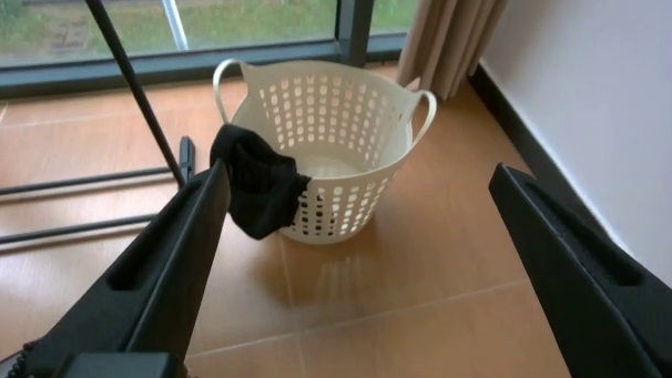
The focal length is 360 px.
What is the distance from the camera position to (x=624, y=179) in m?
0.859

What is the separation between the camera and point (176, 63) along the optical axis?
4.140 ft

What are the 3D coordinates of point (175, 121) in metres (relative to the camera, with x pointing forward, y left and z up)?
(1.131, 0.502, 0.213)

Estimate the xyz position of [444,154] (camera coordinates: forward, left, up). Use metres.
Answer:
(1.135, -0.339, 0.108)

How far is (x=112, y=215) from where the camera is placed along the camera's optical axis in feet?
2.994

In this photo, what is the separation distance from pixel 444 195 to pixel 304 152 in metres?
0.426

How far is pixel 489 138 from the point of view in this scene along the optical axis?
3.922ft

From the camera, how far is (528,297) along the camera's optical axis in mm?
871

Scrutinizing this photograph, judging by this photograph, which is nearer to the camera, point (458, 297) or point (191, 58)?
point (458, 297)

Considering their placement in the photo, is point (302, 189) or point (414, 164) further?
point (414, 164)

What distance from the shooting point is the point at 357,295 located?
850 mm

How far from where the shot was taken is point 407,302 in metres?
0.848

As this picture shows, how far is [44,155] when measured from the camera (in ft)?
3.291

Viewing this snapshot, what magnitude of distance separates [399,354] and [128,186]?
2.654 ft

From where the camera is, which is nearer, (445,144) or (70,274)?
(70,274)

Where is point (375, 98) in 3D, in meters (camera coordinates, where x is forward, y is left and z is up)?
(0.916, -0.100, 0.229)

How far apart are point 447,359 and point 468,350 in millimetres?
54

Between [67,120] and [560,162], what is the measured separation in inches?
57.94

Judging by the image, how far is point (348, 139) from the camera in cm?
102.9

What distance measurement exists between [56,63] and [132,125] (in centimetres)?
40.2

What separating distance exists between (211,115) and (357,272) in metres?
0.689
